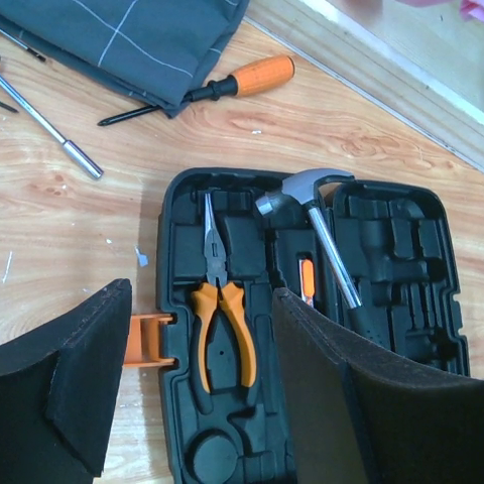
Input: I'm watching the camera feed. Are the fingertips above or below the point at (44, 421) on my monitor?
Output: In the photo, the fingertips are above the point at (44, 421).
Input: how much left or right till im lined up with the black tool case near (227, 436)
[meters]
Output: Probably 0.019 m right.
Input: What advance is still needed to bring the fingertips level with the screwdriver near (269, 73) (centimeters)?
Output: 25.9 cm along the approach axis.
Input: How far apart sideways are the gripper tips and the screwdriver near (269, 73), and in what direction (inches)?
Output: Roughly 2.1 in right for the screwdriver near (269, 73).
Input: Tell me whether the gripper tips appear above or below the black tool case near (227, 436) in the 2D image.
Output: In the 2D image, the gripper tips are above the black tool case near (227, 436).
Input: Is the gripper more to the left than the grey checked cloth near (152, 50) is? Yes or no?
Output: No
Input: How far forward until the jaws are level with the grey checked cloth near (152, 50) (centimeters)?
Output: Approx. 23.2 cm.
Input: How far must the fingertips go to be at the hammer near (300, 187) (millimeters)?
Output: I estimate 171 mm.
